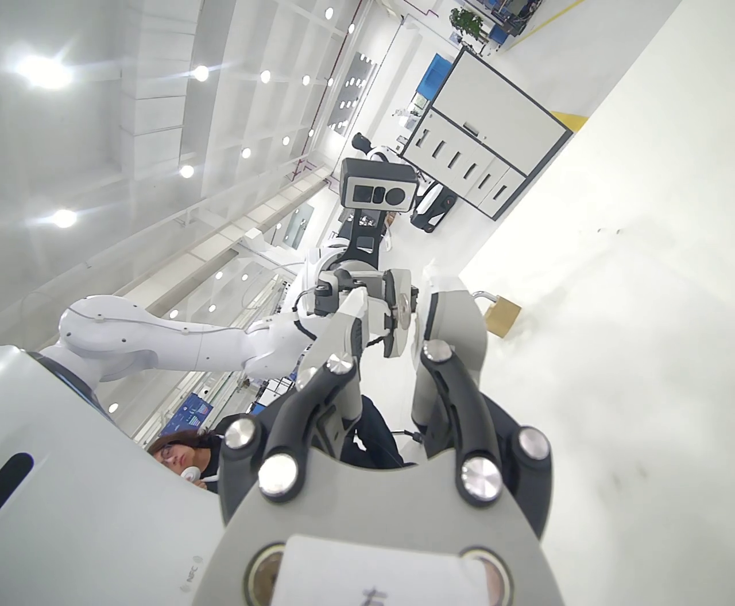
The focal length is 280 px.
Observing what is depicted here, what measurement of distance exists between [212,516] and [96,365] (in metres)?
0.29

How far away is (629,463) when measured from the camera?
159mm

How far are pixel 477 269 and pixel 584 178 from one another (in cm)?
19.8

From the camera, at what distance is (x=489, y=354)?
340 millimetres

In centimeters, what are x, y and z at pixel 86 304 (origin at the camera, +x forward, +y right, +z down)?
(39.0, -46.4, 1.8)

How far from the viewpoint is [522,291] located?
34.4 cm

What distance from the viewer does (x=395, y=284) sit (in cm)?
22.3

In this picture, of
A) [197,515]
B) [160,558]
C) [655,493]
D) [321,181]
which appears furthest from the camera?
[321,181]

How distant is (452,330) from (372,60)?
23.475ft

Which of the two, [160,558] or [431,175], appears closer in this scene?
[160,558]

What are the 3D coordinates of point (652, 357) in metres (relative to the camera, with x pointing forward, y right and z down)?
(0.177, 0.177, 0.043)

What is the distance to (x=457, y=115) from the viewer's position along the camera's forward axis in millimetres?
1985

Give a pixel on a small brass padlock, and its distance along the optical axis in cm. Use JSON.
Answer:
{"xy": [504, 317], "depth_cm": 33.1}

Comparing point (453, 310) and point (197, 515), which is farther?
point (197, 515)

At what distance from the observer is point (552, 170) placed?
0.42 m

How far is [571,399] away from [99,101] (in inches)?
165.88

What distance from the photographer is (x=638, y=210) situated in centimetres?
24.3

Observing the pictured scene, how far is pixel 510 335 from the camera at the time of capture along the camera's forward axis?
323mm
